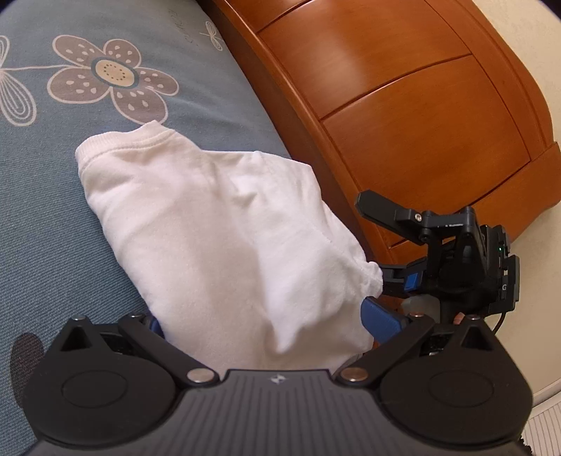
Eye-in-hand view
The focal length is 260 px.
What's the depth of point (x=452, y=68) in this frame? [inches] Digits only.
13.8
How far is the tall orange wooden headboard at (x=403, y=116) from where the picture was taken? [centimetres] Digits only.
40.0
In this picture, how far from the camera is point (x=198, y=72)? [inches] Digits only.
12.1
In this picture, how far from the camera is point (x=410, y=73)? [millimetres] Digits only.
379
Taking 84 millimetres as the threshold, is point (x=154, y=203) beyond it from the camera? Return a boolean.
True
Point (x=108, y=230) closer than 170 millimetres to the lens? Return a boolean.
True
